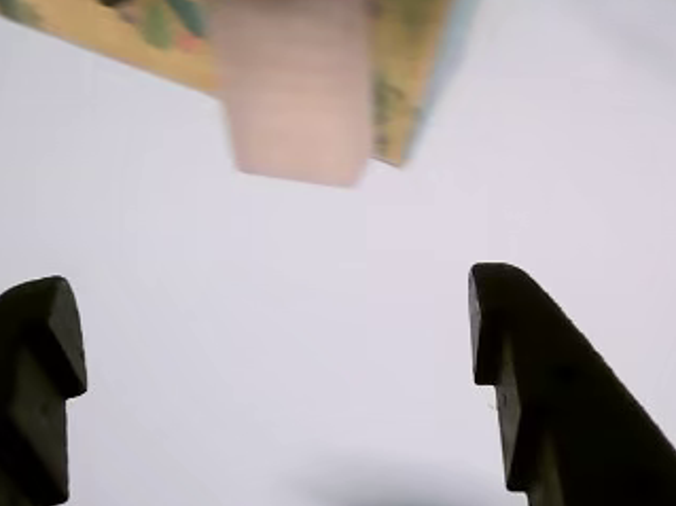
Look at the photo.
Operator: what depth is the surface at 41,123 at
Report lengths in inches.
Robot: 13.4 in
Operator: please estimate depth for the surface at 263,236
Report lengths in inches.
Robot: 12.9 in
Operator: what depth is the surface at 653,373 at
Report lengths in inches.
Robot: 11.9 in
